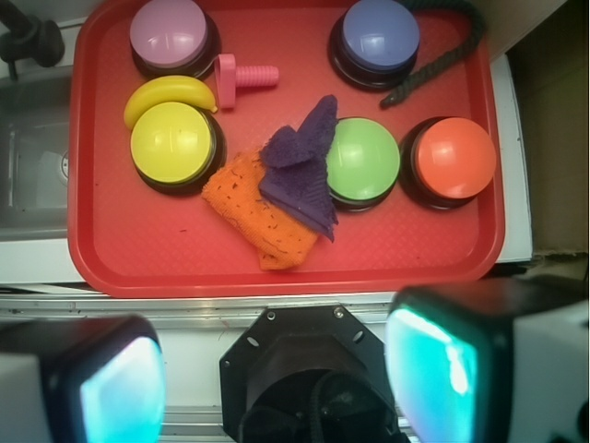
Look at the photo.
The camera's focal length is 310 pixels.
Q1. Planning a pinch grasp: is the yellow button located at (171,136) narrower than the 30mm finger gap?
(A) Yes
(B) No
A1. B

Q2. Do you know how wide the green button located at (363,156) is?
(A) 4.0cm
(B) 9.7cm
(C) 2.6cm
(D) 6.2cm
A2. D

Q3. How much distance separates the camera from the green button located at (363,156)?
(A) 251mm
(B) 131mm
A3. A

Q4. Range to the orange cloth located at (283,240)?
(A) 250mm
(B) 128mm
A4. A

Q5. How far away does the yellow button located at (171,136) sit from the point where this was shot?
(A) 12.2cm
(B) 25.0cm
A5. B

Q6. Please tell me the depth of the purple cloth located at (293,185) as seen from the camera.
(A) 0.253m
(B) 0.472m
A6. A

